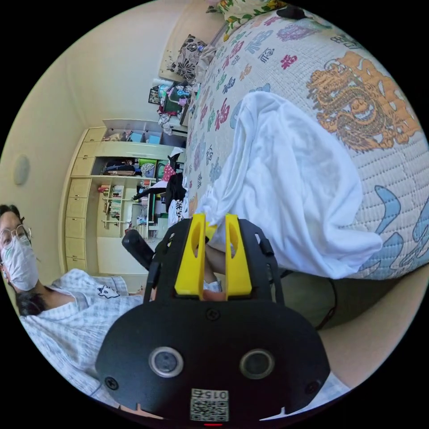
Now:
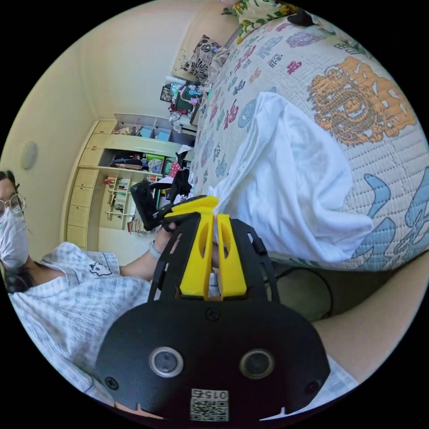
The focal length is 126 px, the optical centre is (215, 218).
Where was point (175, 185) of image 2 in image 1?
[169, 190]
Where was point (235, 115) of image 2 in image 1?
[227, 114]
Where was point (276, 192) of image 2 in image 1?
[278, 205]
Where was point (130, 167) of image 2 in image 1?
[123, 173]
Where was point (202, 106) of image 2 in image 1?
[191, 106]
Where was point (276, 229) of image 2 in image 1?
[280, 244]
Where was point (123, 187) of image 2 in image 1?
[117, 194]
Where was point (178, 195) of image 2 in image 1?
[173, 200]
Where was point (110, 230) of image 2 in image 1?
[108, 239]
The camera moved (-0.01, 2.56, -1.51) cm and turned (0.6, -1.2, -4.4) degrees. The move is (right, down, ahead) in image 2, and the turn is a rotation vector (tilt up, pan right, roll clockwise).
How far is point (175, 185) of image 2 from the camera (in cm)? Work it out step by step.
Same point in image 1: (169, 190)
Lens distortion: small
Without the rotation = (169, 190) rotated by (-0.6, 1.2, 4.4) degrees = (174, 188)
Parallax in y = 188 - 185 = 3 px, too small to triangulate
Estimated depth ≈ 78.8 cm
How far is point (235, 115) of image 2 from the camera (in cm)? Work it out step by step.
Same point in image 1: (227, 114)
Lens distortion: too large to triangulate
Estimated depth ≈ 32.2 cm
